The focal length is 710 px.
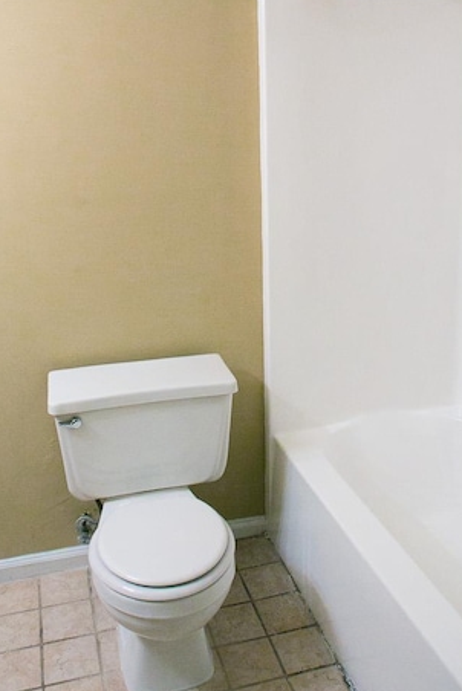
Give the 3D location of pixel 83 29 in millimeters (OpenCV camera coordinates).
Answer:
(-446, -951, 2009)

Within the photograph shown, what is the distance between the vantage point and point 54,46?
2005 millimetres

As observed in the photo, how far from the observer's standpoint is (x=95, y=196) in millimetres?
2174

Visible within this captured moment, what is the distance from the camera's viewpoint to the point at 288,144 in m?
2.22

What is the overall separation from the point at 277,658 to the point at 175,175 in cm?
146

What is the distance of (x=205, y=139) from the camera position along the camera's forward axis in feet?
7.23

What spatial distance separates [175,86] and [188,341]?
0.84 metres

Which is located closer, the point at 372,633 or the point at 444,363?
the point at 372,633

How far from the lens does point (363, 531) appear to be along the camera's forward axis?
2.00 metres

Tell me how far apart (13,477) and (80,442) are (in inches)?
14.9

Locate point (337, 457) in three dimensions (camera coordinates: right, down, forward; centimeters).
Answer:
(36, 36, 245)

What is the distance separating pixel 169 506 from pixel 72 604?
552mm

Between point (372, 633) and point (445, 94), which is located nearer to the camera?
point (372, 633)

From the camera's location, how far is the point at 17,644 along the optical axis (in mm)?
2273

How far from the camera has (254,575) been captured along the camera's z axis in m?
2.52

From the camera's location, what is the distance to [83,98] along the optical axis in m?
2.07

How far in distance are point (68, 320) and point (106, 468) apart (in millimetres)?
473

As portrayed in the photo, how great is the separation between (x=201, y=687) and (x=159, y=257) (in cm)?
123

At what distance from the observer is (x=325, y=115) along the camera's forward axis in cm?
222

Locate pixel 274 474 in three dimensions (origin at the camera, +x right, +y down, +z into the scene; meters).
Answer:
(0.15, 0.43, 2.55)
